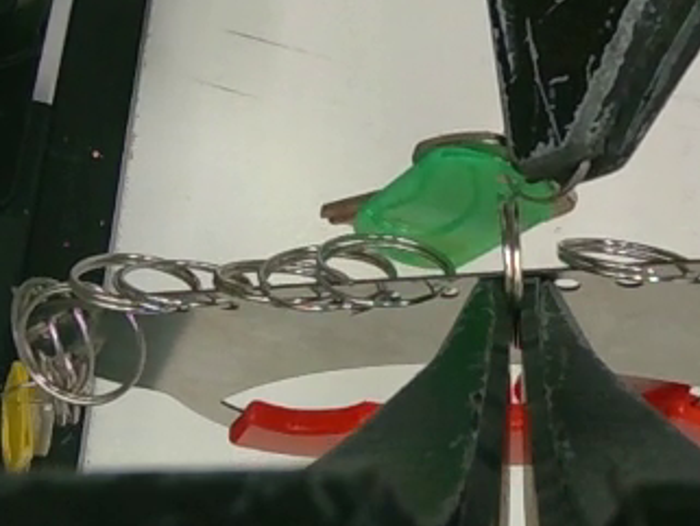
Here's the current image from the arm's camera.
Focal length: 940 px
1. please estimate depth for point (600, 263)
[cm]
Around 14.8 centimetres
2. please estimate depth for point (476, 433)
[cm]
Around 8.8 centimetres
3. please estimate depth for point (688, 110)
[cm]
Around 72.1 centimetres
4. please estimate depth for point (611, 177)
[cm]
Around 65.4 centimetres
